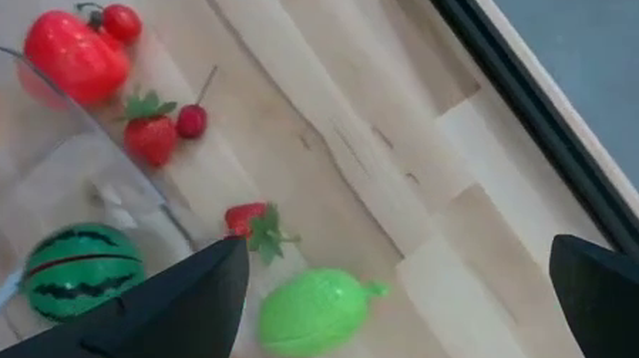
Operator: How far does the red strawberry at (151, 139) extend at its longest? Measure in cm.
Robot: 4.8 centimeters
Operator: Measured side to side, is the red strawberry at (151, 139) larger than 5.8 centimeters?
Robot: No
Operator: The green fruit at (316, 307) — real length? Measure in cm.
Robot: 6.9 centimeters
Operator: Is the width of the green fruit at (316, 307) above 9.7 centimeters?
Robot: No
